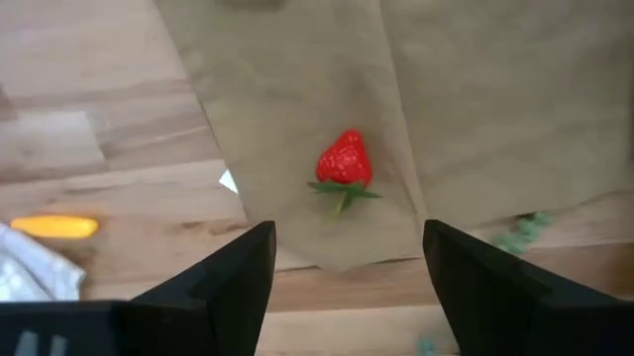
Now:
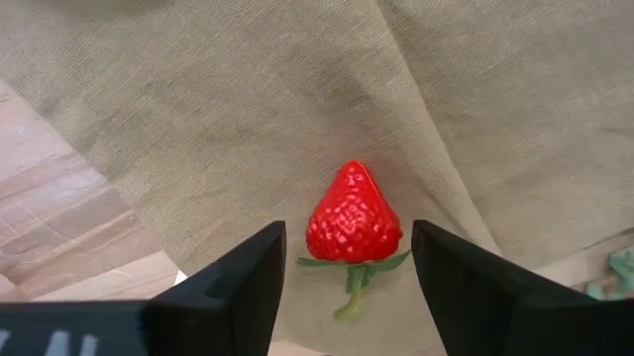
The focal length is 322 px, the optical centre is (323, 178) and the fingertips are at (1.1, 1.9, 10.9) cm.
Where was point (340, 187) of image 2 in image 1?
[343, 140]
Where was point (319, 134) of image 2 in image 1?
[338, 108]
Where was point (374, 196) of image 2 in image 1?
[362, 151]
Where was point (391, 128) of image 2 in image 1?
[380, 116]
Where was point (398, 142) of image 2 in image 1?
[382, 125]
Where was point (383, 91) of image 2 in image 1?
[380, 93]
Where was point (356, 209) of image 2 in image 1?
[351, 153]
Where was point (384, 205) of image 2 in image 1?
[365, 154]
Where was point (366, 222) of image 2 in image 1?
[354, 162]
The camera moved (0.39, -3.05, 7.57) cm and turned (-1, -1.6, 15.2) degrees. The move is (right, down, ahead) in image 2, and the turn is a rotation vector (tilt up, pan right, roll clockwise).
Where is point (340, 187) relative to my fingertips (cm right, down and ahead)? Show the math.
In image 1: (343, 140)
Lens distortion: small
Without the rotation = (343, 140) rotated by (1, 1.6, -15.2) degrees = (341, 129)
Parallax in y = 129 - 187 = -58 px
Pixels from centre = 129 - 178 = -49 px
Depth = (focal length * move down - pixels from centre * move ahead) / parallax = (322 * (-3.05) - (-49) * 7.57) / (-58) = (-982.1 - (-370.93)) / (-58) = -611.17 / (-58) = 10.5 cm
Right of the camera = (x - centre x) * depth / focal length = (340 - 323) * 10.5 / 322 = 0.6 cm
Down from the camera = (y - centre y) * depth / focal length = (187 - 178) * 10.5 / 322 = 0.3 cm
From the fingertips = (right, down, depth) - fingertips = (0.6, 0.3, 10.5) - (1.1, 1.9, 10.9) = (-0.5, -1.6, -0.4) cm
Is that point where the fingertips would close? maybe
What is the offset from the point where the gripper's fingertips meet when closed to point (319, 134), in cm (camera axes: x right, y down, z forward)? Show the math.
In image 1: (338, 108)
Lens distortion: small
Without the rotation = (338, 108) rotated by (1, 1.6, -15.2) degrees = (327, 99)
Parallax in y = 99 - 134 = -35 px
Pixels from centre = 99 - 178 = -79 px
Depth = (focal length * move down - pixels from centre * move ahead) / parallax = (322 * (-3.05) - (-79) * 7.57) / (-35) = (-982.1 - (-598.03)) / (-35) = -384.07 / (-35) = 11.0 cm
Right of the camera = (x - centre x) * depth / focal length = (319 - 323) * 11.0 / 322 = -0.1 cm
Down from the camera = (y - centre y) * depth / focal length = (134 - 178) * 11.0 / 322 = -1.5 cm
From the fingertips = (right, down, depth) - fingertips = (-0.1, -1.5, 11.0) - (1.1, 1.9, 10.9) = (-1.2, -3.4, 0.1) cm
Is that point where the fingertips would close? no
